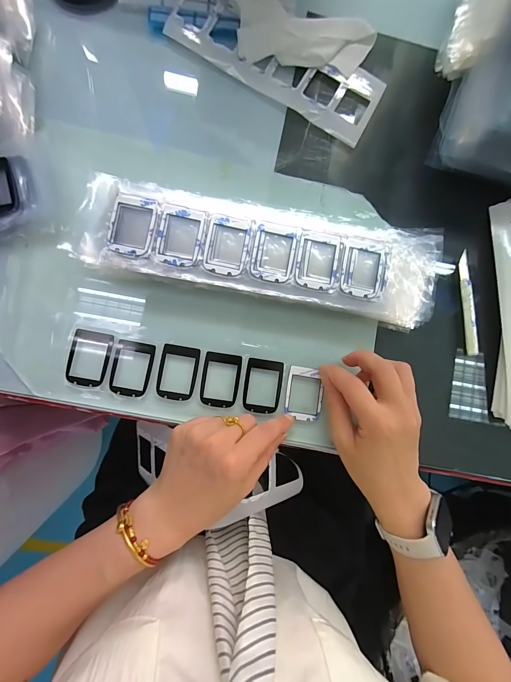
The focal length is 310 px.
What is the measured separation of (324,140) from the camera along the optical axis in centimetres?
34.7

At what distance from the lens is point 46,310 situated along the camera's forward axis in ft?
0.995

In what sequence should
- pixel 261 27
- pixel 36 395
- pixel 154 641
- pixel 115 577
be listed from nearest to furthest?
pixel 154 641 → pixel 115 577 → pixel 36 395 → pixel 261 27

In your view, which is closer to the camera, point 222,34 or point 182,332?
point 182,332

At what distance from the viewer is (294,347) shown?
1.009ft

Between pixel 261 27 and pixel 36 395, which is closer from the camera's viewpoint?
pixel 36 395

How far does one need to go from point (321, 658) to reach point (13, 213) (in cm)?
42.9

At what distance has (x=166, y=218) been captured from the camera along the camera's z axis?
26.8 cm

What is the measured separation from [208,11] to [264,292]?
32.3 centimetres

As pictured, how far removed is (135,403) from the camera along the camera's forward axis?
29.4cm

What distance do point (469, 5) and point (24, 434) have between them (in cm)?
78.1

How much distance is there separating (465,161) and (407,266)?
0.501ft

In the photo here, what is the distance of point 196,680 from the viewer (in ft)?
0.593

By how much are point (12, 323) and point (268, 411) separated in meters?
0.259

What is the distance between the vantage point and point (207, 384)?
0.301m

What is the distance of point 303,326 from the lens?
30.7 cm

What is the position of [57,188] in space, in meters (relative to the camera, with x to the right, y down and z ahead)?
(-0.182, -0.140, 0.287)

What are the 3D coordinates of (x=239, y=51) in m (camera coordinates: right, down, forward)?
(-0.018, -0.310, 0.334)

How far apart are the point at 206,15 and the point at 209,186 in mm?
189

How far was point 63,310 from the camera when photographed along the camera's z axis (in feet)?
0.997

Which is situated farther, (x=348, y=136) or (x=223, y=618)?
(x=348, y=136)

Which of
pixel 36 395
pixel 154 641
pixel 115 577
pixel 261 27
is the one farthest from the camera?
pixel 261 27

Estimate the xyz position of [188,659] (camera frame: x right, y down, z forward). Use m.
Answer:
(-0.041, 0.194, 0.190)
